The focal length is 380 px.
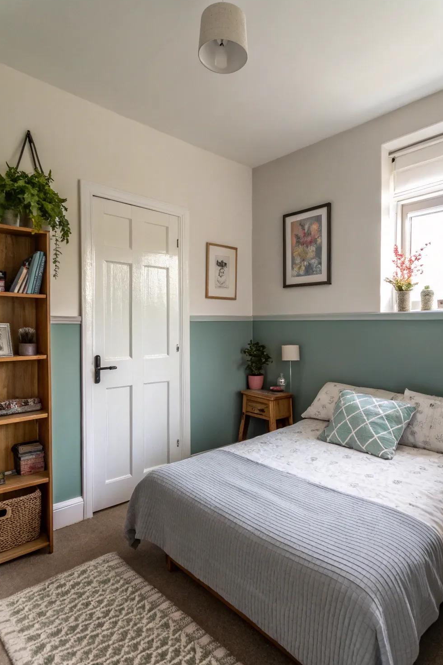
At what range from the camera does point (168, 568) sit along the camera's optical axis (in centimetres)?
202

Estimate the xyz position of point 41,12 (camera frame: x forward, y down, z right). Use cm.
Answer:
(184, -153, -86)

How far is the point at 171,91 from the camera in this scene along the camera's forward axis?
8.04 ft

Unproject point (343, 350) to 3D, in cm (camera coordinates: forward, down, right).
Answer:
(303, 15, 97)

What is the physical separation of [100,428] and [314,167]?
267 centimetres

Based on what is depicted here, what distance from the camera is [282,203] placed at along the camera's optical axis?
3.46 meters

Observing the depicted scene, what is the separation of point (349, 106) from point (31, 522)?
3315 mm

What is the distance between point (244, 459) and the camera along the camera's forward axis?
2143mm

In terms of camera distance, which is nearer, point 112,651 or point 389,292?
point 112,651

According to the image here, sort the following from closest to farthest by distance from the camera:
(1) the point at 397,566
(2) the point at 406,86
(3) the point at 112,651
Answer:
(1) the point at 397,566, (3) the point at 112,651, (2) the point at 406,86

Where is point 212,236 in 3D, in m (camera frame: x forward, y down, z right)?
(3.39, -0.85, -0.08)

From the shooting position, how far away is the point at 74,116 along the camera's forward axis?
253 centimetres

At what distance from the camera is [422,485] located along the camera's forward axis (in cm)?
178

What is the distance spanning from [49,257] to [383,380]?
93.7 inches

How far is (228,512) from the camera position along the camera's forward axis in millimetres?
1586

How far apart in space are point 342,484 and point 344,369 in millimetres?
1353

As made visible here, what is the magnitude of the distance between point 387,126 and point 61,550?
3.49 metres

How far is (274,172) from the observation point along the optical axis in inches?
139

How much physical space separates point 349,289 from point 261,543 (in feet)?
6.92

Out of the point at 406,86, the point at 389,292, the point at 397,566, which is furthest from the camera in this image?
the point at 389,292

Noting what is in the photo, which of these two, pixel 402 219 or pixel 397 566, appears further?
pixel 402 219

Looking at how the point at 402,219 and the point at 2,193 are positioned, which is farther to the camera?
the point at 402,219

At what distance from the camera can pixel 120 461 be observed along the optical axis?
9.15ft
